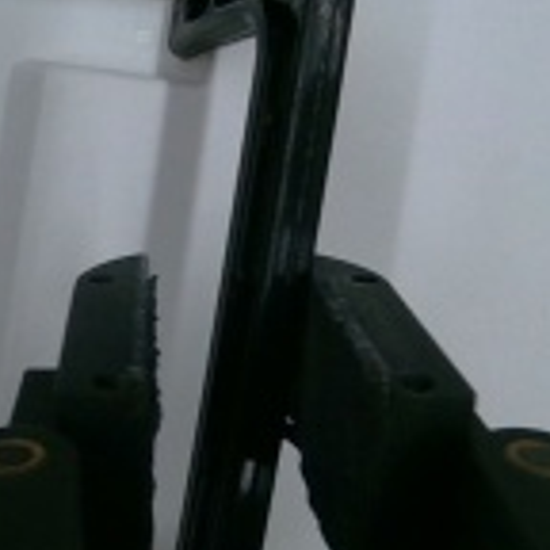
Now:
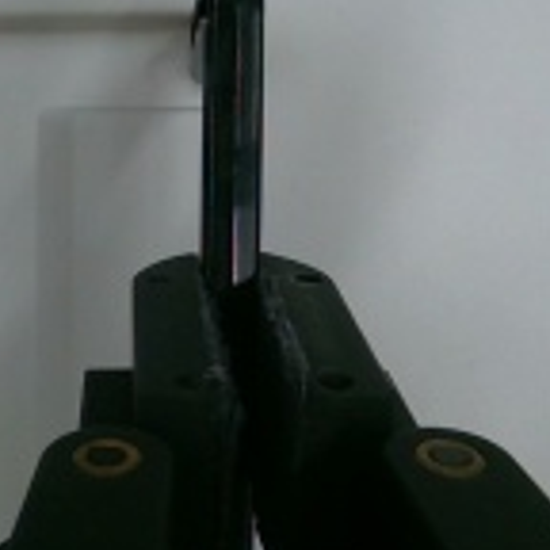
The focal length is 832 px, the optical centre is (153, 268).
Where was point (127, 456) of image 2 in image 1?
on the gripper
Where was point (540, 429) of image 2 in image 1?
out of view
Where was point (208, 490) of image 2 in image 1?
on the gripper
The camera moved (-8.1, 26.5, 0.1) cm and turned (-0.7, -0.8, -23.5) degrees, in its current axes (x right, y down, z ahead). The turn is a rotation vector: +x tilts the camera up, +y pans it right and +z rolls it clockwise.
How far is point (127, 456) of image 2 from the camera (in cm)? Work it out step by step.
In image 1: it moves with the camera, so can't triangulate
Estimated depth ≈ 7.4 cm
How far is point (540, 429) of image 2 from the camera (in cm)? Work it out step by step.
In image 1: out of view, so can't triangulate
Estimated depth ≈ 18.0 cm
